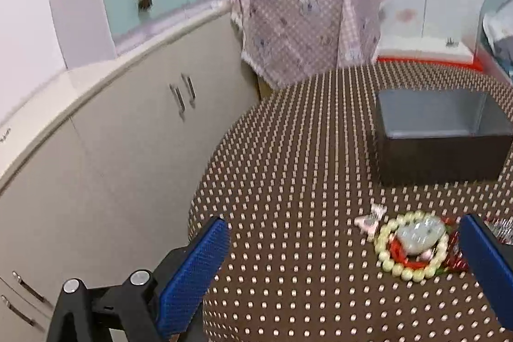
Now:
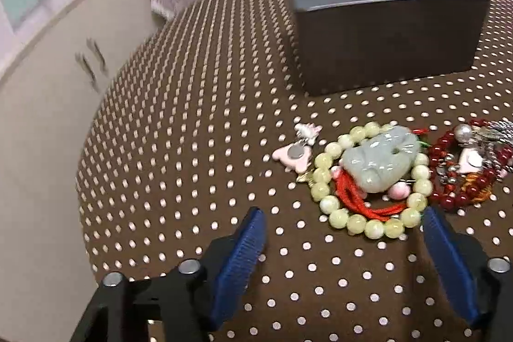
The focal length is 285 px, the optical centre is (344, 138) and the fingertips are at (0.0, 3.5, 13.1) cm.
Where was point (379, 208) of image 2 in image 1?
[413, 263]
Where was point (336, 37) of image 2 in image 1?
[407, 155]
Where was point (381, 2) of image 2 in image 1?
[439, 137]
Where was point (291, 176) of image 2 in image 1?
[364, 236]
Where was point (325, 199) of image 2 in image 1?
[382, 252]
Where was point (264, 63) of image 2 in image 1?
[353, 153]
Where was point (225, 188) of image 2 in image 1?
[320, 235]
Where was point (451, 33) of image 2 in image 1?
[485, 155]
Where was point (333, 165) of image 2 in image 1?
[391, 234]
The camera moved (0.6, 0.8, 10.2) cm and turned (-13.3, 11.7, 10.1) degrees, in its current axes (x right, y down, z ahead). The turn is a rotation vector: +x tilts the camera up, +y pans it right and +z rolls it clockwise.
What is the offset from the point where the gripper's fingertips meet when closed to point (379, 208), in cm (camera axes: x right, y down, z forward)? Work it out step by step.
Same point in image 1: (413, 263)
Lens distortion: too large to triangulate
Depth ≈ 14.2 cm
Right of the camera = (x − centre x) × depth ÷ focal length = (379 − 344) × 14.2 ÷ 285 = 1.7 cm
Down from the camera = (y − centre y) × depth ÷ focal length = (208 − 138) × 14.2 ÷ 285 = 3.5 cm
Offset = (right, down, depth) − fingertips = (1.7, 3.5, 14.2) − (0.0, 3.5, 13.1) = (1.7, 0.0, 1.1) cm
Between the fingers? maybe
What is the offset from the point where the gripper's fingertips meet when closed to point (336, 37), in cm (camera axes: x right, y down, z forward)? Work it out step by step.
Same point in image 1: (407, 155)
Lens distortion: too large to triangulate
Depth ≈ 17.1 cm
Right of the camera ≈ -0.5 cm
Down from the camera ≈ -6.3 cm
Offset = (right, down, depth) − fingertips = (-0.5, -6.3, 17.1) − (0.0, 3.5, 13.1) = (-0.5, -9.8, 4.0) cm
Between the fingers? no
